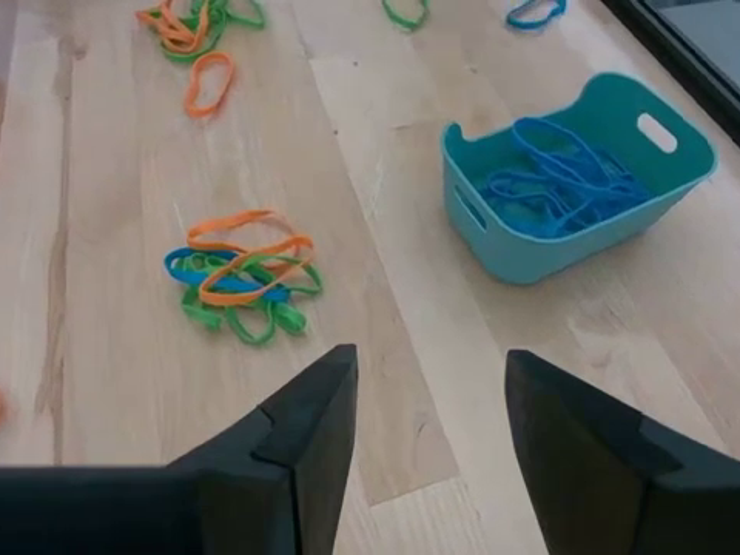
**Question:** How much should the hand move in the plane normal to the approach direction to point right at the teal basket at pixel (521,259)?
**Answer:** right 2.4 in / down 1.2 in

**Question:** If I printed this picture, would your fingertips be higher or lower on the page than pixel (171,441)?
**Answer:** higher

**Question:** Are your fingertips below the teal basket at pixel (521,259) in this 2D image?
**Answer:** yes

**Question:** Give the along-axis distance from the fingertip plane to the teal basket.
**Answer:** approximately 6.6 in

